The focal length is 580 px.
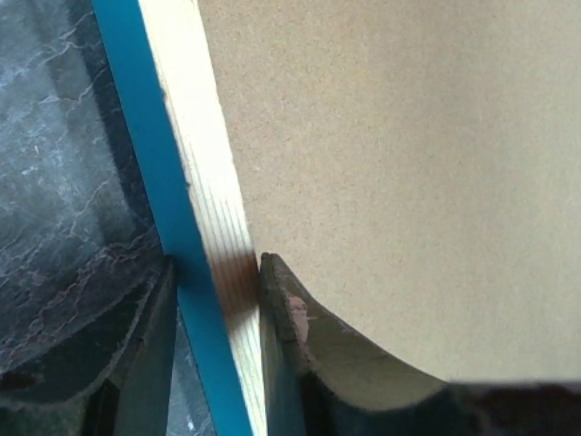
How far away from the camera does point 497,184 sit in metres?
0.249

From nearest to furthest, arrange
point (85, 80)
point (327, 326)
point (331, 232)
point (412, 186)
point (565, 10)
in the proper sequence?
point (327, 326)
point (85, 80)
point (331, 232)
point (412, 186)
point (565, 10)

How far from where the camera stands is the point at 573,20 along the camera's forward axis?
0.278 m

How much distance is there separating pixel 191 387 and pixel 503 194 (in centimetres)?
15.9

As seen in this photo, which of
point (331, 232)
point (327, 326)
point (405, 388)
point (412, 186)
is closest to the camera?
point (405, 388)

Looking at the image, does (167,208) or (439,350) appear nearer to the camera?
(167,208)

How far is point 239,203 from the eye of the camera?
0.465 feet

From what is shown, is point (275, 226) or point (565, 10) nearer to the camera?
point (275, 226)

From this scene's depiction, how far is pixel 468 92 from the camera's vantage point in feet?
0.732

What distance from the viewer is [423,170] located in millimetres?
210

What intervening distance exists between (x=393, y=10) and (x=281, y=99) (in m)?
0.055

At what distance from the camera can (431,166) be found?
213 millimetres

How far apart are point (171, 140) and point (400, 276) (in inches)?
4.40

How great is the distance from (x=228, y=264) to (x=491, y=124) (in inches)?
5.64

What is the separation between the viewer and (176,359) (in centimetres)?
15.7

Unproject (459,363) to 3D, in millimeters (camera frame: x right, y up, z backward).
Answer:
(68, -59, -248)

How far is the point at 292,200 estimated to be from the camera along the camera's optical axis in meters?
0.166

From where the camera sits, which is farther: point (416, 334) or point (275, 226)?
point (416, 334)

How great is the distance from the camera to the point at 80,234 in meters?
0.132

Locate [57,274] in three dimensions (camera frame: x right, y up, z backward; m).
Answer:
(-0.054, -0.013, -0.129)

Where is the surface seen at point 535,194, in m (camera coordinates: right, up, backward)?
(0.109, 0.011, -0.275)

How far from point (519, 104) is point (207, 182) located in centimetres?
17.0

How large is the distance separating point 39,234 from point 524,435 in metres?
0.115
